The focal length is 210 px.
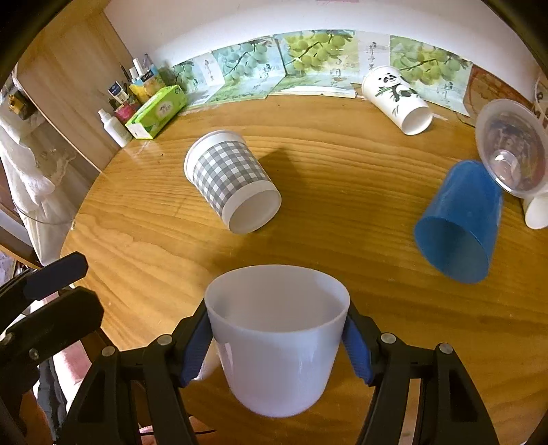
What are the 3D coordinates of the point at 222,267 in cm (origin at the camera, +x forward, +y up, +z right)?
(18.8, -2.6, -5.0)

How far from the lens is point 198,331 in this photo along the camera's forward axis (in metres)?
0.083

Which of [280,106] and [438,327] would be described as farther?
[280,106]

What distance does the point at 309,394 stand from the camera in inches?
3.78

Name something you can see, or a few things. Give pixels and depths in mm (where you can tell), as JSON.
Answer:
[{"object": "panda paper cup", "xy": [397, 98], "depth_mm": 172}, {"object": "grey checked paper cup", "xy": [231, 180], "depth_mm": 155}, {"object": "white plastic cup", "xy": [277, 346], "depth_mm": 76}, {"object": "blue cup", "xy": [459, 223]}, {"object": "wooden table", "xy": [343, 212], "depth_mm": 183}, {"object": "clear cup", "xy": [514, 151]}]

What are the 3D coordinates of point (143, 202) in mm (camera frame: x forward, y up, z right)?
(267, 56, -199)

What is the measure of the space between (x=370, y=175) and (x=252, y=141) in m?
0.155

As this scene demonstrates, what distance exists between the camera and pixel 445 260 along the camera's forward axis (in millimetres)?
129

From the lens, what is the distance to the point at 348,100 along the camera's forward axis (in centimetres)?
25.6

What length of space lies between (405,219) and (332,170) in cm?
8.9

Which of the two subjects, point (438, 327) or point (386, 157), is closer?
point (438, 327)

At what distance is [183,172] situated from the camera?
0.267m

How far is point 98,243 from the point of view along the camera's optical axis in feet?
0.872

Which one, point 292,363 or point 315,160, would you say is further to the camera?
point 315,160

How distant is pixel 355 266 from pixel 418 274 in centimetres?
5.6

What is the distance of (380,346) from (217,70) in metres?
0.552

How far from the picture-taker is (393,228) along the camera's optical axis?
0.540 feet

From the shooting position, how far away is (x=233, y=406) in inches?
5.24
